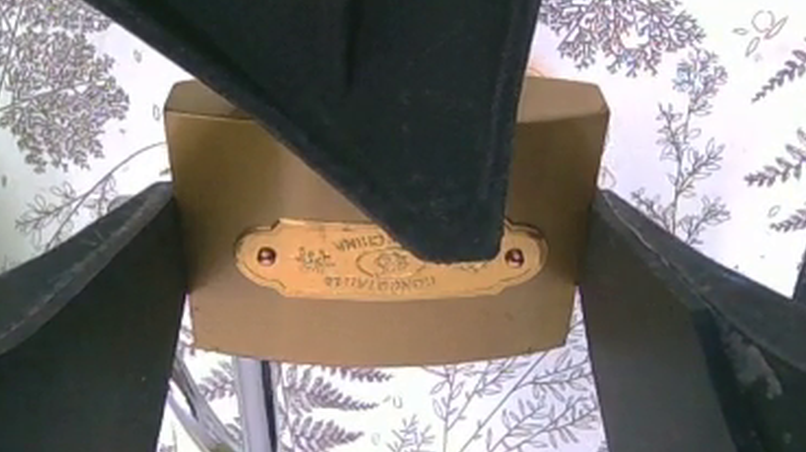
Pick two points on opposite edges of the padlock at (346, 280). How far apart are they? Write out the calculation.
True span ≈ 6.5 cm
Edge pixels: (190, 283), (575, 278)
Apparent span = √((575 − 190)² + (283 − 278)²) = 385 px
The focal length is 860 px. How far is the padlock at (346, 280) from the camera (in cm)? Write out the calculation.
Distance from the camera = focal length × true span ÷ apparent span = 860 × 6.5 ÷ 385 = 14.5 cm
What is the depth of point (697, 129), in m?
0.30
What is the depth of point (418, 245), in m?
0.12
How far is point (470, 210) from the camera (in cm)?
12.1
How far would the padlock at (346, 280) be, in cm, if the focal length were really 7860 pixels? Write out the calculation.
Distance from the camera = focal length × true span ÷ apparent span = 7860 × 6.5 ÷ 385 = 132.7 cm
